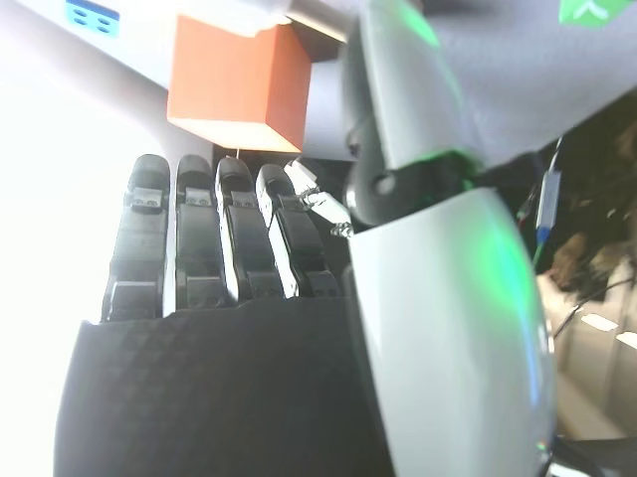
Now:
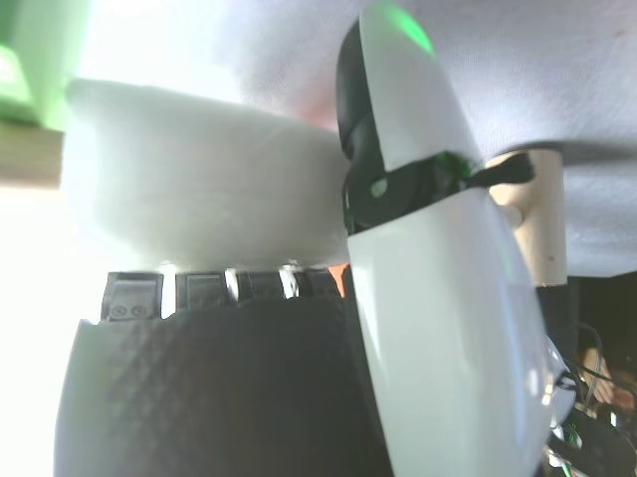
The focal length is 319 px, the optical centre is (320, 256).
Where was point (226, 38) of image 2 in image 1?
out of view
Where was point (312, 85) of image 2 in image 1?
out of view
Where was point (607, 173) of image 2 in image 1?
[460, 31]
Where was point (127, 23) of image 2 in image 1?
out of view
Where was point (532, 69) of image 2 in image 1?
out of view
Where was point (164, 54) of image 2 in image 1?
out of view
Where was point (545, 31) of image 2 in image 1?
out of view
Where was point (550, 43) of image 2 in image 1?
out of view
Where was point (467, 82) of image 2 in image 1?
out of view
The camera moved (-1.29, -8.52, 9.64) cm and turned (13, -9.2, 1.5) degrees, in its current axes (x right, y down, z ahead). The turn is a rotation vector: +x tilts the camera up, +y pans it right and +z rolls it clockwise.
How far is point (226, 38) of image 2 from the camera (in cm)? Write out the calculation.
Same point in image 1: out of view, so can't triangulate
Depth by eye ≈ 10.1 cm
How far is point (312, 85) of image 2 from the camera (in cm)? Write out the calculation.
Same point in image 1: out of view, so can't triangulate
Depth by eye ≈ 12.0 cm
